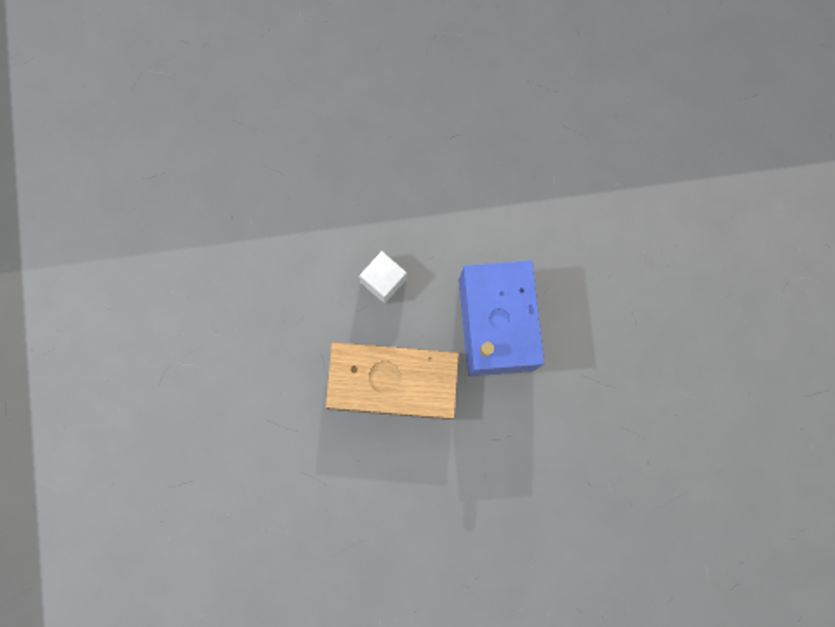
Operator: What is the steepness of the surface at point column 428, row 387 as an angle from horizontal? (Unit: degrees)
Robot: 0
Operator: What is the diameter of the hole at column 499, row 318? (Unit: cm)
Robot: 2.2
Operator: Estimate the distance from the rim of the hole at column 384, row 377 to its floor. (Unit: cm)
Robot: 0.4
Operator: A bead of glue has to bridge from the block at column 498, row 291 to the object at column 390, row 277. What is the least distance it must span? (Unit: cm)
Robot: 5.9
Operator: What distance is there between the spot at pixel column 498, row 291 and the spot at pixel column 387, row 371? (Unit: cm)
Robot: 14.7
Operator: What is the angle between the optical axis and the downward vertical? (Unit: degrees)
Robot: 10
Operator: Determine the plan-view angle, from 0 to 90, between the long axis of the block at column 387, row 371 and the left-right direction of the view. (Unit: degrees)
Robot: 4
